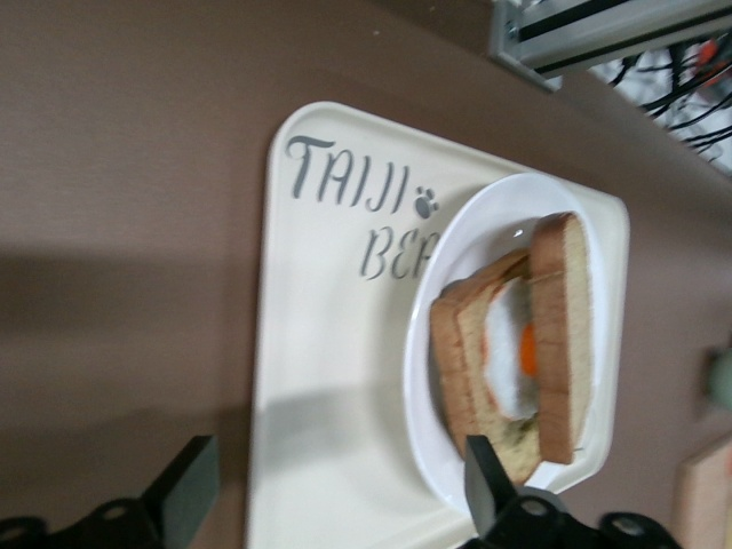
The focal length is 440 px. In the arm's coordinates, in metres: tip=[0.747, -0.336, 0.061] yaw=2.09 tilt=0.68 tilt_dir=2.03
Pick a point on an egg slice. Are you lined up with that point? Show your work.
Egg slice: pixel (509, 334)
Spot straight below the gripper: (266, 397)
Offset right in the picture ≈ 0.141 m
Offset up in the picture ≈ 0.014 m
Picture right, in the arm's axes = (cos(yaw), sin(yaw)) = (cos(2.09), sin(2.09)) = (-0.496, 0.868)
Picture up, in the arm's axes = (-sin(yaw), cos(yaw)) = (-0.868, -0.496)
Move = offset right · picture right + offset up · picture up = 0.141 · (-0.496, 0.868) + 0.014 · (-0.868, -0.496) = (-0.082, 0.115) m
New position = tip + move = (0.747, -0.336) + (-0.082, 0.115) = (0.665, -0.221) m
Distance to move = √((-0.082)² + 0.115²) = 0.141 m
Lined up (within 0.02 m)? 0.141 ≥ 0.02, so no
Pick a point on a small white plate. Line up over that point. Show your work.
Small white plate: pixel (494, 225)
Spot straight below the gripper: (266, 397)
Offset right in the picture ≈ 0.152 m
Offset up in the picture ≈ 0.079 m
Picture right, in the arm's axes = (cos(yaw), sin(yaw)) = (cos(2.09), sin(2.09)) = (-0.496, 0.868)
Picture up, in the arm's axes = (-sin(yaw), cos(yaw)) = (-0.868, -0.496)
Move = offset right · picture right + offset up · picture up = 0.152 · (-0.496, 0.868) + 0.079 · (-0.868, -0.496) = (-0.144, 0.093) m
New position = tip + move = (0.747, -0.336) + (-0.144, 0.093) = (0.603, -0.243) m
Distance to move = √((-0.144)² + 0.093²) = 0.171 m
Lined up to begin with (within 0.02 m)? 0.171 ≥ 0.02, so no
